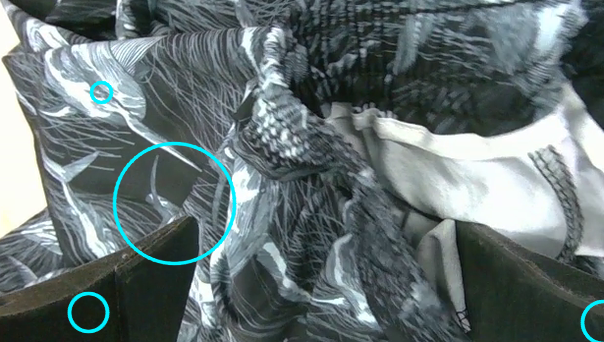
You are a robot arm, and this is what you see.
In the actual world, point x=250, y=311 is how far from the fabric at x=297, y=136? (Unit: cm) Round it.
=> 7 centimetres
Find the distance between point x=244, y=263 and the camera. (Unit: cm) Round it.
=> 18 centimetres
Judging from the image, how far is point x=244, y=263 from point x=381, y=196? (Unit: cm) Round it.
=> 7 centimetres
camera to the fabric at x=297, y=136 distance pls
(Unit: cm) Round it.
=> 15 centimetres
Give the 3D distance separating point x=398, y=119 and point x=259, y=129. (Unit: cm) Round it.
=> 5 centimetres
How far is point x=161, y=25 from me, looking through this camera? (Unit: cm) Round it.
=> 23 centimetres
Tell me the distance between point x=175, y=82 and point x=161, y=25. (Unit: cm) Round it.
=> 6 centimetres
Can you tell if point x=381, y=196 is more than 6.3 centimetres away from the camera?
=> yes
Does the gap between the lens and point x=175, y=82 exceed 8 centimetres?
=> yes
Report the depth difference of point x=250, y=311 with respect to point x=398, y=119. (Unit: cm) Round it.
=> 2 centimetres
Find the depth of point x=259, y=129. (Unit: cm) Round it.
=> 16 centimetres
